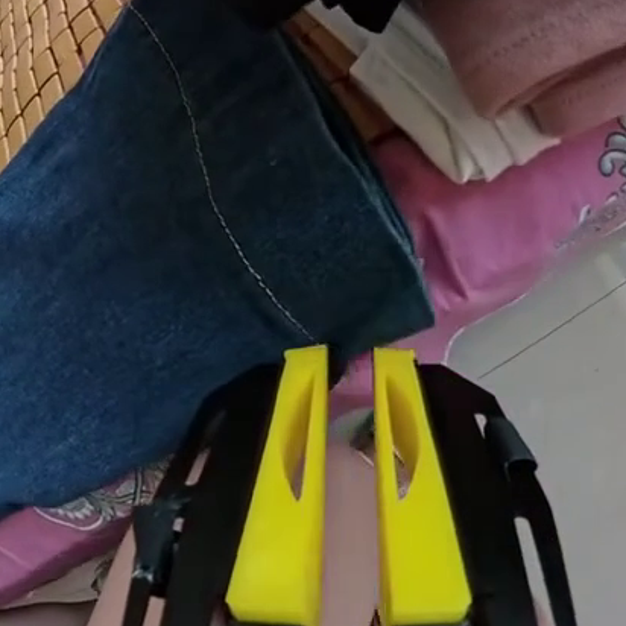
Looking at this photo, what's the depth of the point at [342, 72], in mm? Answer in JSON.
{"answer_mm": 178}
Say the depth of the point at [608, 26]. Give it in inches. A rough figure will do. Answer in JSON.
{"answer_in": 3}
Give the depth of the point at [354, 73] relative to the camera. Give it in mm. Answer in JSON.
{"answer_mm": 152}
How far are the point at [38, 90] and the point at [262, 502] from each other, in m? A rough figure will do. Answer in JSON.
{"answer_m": 0.32}
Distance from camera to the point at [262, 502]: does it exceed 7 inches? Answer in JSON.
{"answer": false}
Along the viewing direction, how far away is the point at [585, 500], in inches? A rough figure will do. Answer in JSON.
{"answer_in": 18}
